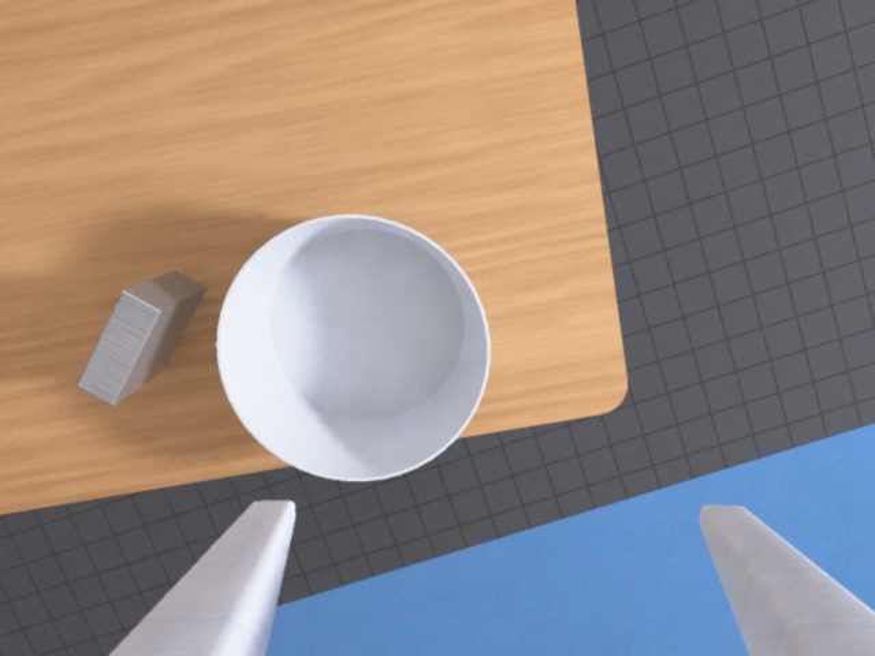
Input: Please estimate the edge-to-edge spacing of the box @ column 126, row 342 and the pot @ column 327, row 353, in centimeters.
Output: 2 centimetres
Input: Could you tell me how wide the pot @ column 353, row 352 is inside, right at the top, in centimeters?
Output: 12 centimetres
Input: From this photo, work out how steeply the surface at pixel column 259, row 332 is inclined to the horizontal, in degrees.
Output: 80 deg
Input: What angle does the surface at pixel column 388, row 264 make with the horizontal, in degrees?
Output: 0 deg
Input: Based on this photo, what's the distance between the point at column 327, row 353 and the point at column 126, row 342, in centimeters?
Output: 10 centimetres
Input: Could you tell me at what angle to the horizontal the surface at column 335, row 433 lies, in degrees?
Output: 80 deg
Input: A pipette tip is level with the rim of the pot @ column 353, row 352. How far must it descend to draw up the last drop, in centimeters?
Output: 6 centimetres
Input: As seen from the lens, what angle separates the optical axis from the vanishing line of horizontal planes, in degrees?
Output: 78 deg
